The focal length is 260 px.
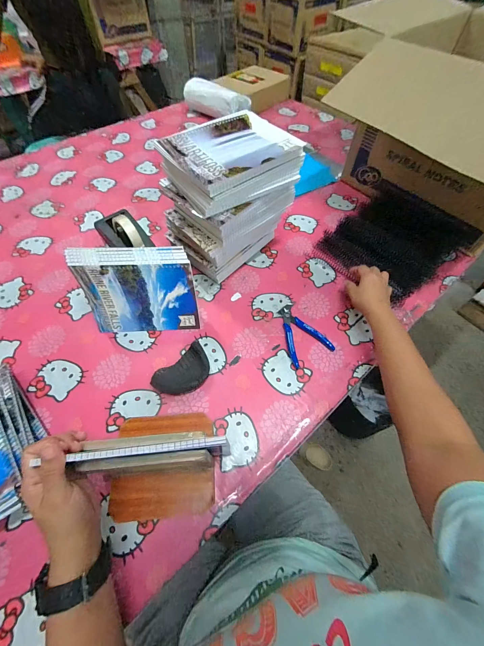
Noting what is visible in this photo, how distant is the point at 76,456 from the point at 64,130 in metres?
1.84

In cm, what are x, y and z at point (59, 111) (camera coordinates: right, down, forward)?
(-96.3, -111.5, 135.8)

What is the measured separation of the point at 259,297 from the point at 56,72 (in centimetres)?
165.6

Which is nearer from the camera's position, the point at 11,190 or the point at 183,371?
the point at 183,371

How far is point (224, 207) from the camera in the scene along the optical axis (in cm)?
41.7

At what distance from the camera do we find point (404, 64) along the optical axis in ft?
1.63

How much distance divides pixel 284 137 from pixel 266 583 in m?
0.61

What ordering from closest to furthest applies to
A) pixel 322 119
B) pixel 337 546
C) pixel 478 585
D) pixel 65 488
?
pixel 478 585 → pixel 65 488 → pixel 337 546 → pixel 322 119

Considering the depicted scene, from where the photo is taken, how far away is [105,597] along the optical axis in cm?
26.2

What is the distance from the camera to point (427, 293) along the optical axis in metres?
0.56

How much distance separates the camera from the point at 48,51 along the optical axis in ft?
3.90

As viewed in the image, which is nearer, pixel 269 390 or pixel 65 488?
pixel 65 488

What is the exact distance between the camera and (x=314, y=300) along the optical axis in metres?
0.55

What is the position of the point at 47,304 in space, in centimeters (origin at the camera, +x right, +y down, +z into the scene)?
(-40.9, -3.8, 54.0)

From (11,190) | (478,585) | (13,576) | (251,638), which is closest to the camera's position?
(478,585)

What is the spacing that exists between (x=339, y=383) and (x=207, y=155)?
440 millimetres

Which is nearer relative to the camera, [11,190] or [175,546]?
[175,546]

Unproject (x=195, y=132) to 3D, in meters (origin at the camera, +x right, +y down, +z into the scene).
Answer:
(-0.078, -0.323, 0.437)

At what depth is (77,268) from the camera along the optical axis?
0.42 metres

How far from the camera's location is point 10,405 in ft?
1.22

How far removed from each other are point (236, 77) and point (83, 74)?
81.6 centimetres

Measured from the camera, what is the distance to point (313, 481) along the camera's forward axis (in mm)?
1065

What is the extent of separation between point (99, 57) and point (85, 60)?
6.4cm
